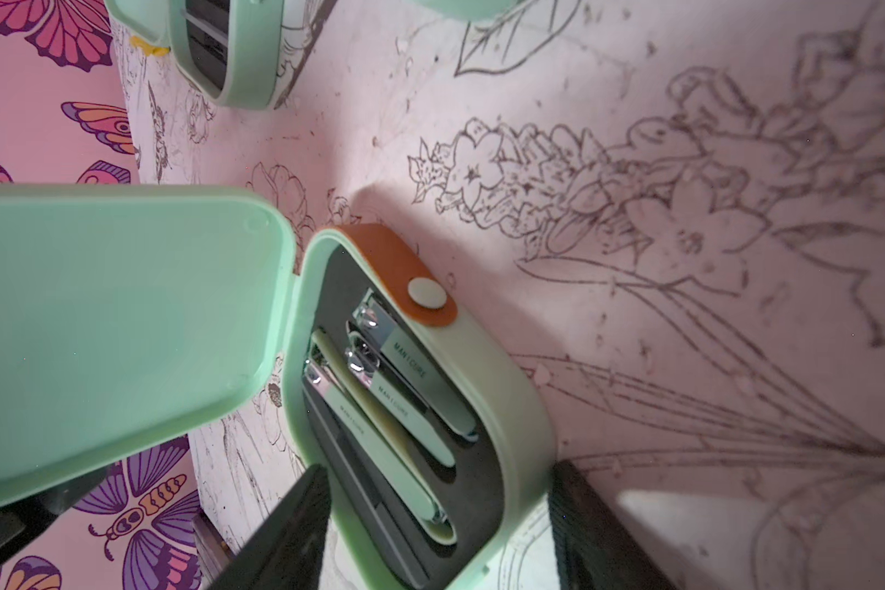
Input: up/down in my cam frame to face the case @ (119, 305)
Output: Up
Input: Whether the case @ (119, 305) is to the gripper's right.
Output: No
Input: How much should the end effector move right or left, up or down, and forward or back to get to the small clipper @ (402, 354)?
Output: Left 12 millimeters, then up 18 millimeters, then forward 27 millimeters
